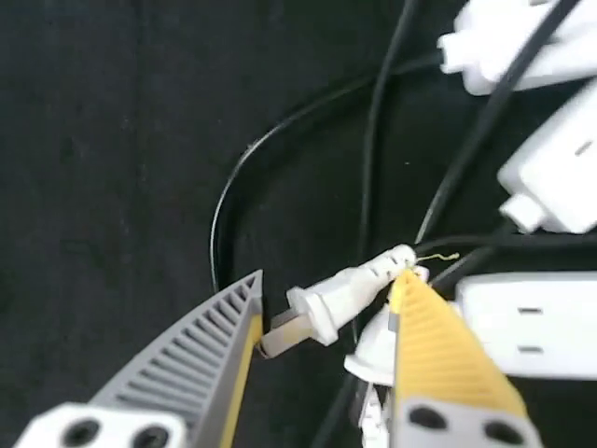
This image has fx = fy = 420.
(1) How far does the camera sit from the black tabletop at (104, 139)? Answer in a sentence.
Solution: I'd estimate 6in.
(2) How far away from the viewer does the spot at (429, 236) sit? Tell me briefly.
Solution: Roughly 6in.
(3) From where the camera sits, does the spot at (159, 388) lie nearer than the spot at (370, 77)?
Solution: yes
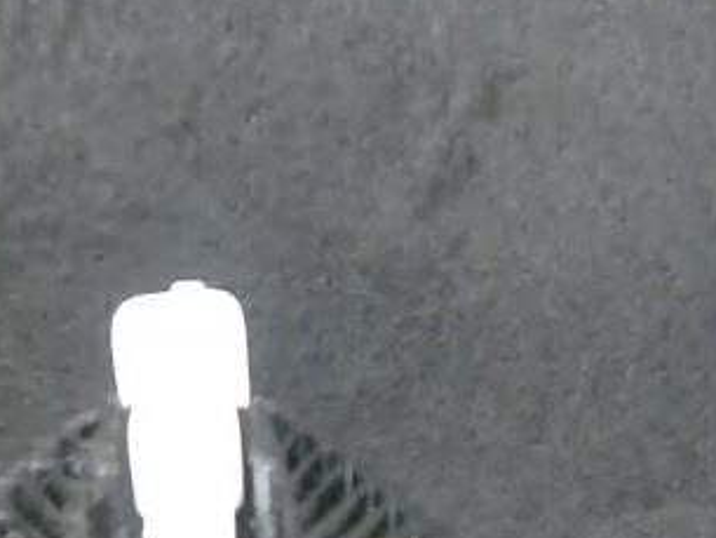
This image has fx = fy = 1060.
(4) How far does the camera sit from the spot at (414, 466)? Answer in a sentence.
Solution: I'd estimate 6in.
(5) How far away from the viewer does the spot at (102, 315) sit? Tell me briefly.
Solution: Roughly 6in.
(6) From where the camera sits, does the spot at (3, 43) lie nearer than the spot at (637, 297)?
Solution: yes
